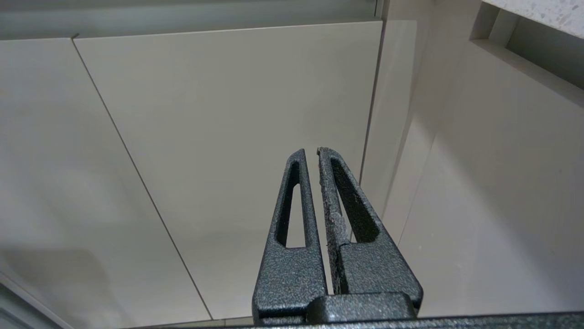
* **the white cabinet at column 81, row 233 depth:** 487 mm
